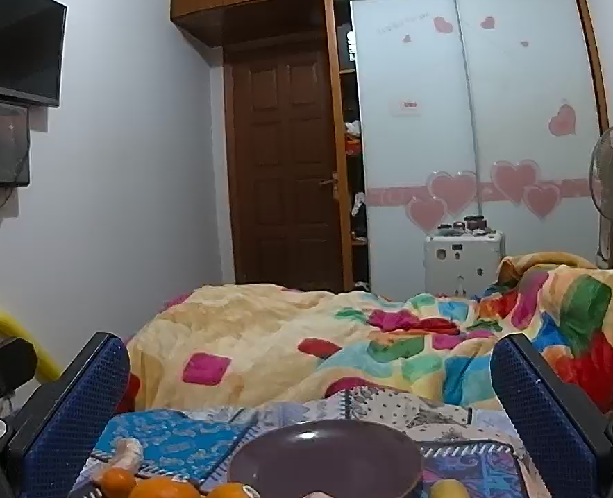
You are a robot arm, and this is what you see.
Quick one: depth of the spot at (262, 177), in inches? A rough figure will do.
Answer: 118 in
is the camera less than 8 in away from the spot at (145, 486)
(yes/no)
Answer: no
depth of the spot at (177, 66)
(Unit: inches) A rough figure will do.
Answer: 99 in
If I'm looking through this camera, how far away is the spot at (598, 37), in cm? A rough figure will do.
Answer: 177 cm
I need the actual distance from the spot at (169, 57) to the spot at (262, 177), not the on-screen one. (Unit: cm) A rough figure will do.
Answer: 106 cm
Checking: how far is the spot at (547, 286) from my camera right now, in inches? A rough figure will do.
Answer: 34 in
